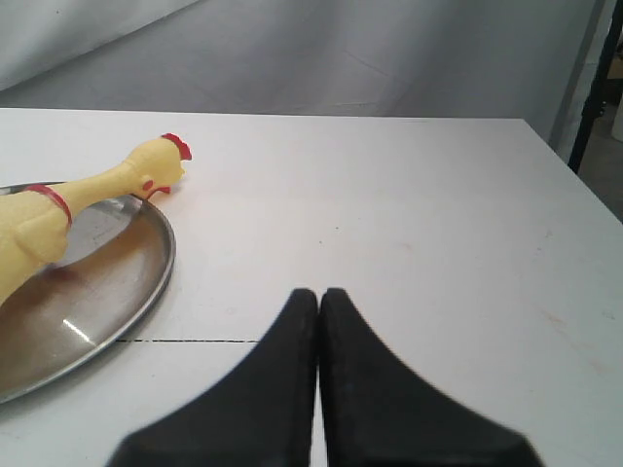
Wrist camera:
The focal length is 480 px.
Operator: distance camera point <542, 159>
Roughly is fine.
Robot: It's roughly 60 cm from the lens.
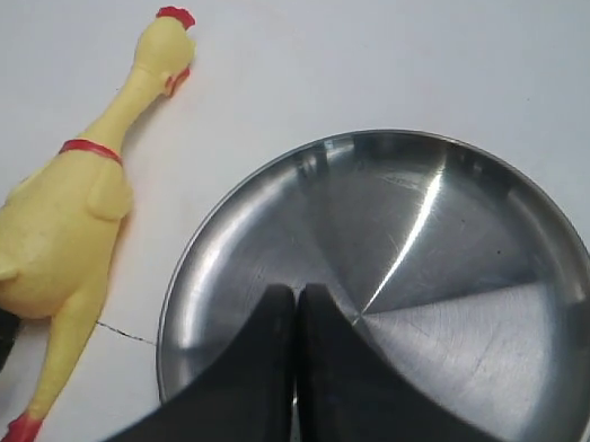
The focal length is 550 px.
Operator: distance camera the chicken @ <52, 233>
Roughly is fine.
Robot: It's roughly 36 cm from the lens.
